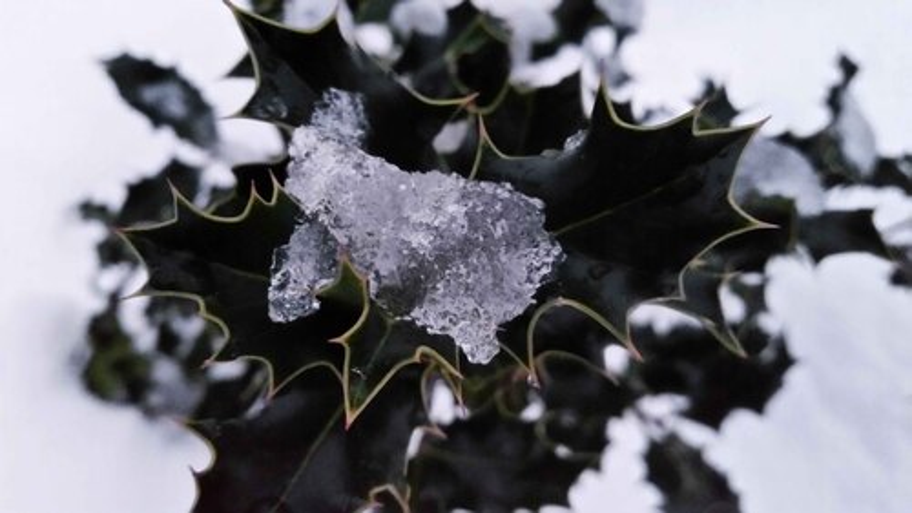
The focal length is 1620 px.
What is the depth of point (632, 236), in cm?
24.6
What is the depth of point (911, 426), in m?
0.324
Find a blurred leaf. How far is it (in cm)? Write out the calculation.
Pixel: (165, 99)
Opposite edges: (110, 59), (217, 137)
Size in the image = √((217 - 110)² + (137 - 59)²) = 132 px
Physical size ≈ 2.7 cm
Distance from the camera = focal length · physical size / size in the image = 1620 · 2.7 / 132 = 33.1 cm
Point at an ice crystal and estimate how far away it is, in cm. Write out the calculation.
Pixel: (409, 234)
Opposite edges: (289, 176), (533, 293)
Size in the image = √((533 - 289)² + (293 - 176)²) = 271 px
Physical size ≈ 4.1 cm
Distance from the camera = focal length · physical size / size in the image = 1620 · 4.1 / 271 = 24.5 cm
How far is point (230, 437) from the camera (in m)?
0.266
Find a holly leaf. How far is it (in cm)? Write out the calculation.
Pixel: (632, 207)
Opposite edges: (548, 225), (730, 181)
Size in the image = √((730 - 548)² + (225 - 181)²) = 187 px
Physical size ≈ 2.8 cm
Distance from the camera = focal length · physical size / size in the image = 1620 · 2.8 / 187 = 24.3 cm
